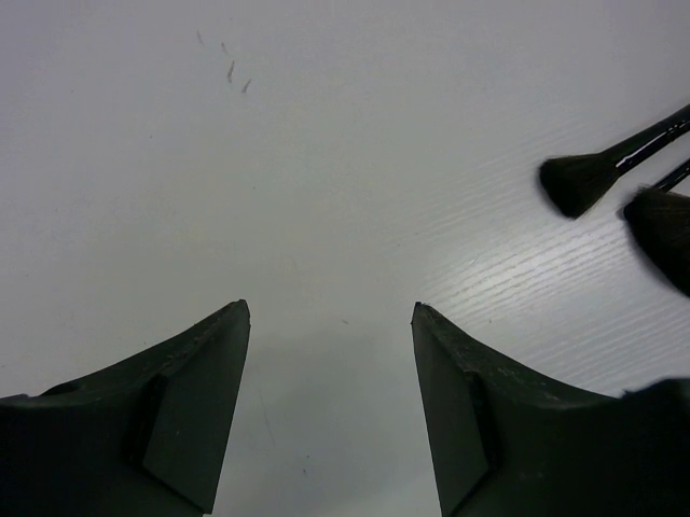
distance from camera to the surface at (115,274)?
About 288 millimetres.

How far off is the surface at (569,49) from whoever took this picture?
About 272 millimetres.

So which is further, the surface at (171,30) or the surface at (423,453)?
My answer is the surface at (171,30).

I'm trying to figure out if the surface at (463,474) or the surface at (249,154) is closer to the camera. Which?
The surface at (463,474) is closer.

